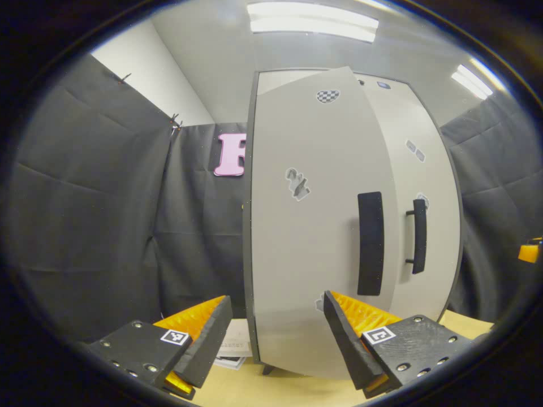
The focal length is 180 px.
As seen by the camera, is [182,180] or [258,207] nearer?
[258,207]

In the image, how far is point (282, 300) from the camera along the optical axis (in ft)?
0.928

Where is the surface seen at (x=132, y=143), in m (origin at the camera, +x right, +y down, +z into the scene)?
(-0.789, -0.390, 0.750)

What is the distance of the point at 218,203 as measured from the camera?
39.10 inches

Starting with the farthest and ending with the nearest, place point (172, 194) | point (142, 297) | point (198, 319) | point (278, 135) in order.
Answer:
point (172, 194)
point (142, 297)
point (278, 135)
point (198, 319)

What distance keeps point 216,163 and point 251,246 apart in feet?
2.854

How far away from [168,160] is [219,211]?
55.1 cm

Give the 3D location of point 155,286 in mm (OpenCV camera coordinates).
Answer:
(-648, 519, 753)

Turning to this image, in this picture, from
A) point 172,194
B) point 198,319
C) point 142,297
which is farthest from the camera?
point 172,194

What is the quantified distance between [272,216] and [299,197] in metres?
0.065

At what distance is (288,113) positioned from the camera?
33.9cm

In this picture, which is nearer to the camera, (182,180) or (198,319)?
(198,319)

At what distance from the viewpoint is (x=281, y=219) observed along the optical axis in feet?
1.027

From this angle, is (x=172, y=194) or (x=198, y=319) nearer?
(x=198, y=319)

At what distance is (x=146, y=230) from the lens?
32.08 inches

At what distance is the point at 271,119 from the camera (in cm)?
36.8

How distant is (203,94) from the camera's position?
7.039 ft

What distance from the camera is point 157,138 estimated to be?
3.150ft

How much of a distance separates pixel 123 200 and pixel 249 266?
808 millimetres

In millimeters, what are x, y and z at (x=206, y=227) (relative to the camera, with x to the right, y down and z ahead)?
(-358, 150, 945)

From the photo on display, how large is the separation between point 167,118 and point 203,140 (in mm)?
382

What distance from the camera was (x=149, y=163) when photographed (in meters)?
0.888

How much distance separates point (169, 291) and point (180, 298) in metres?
0.076
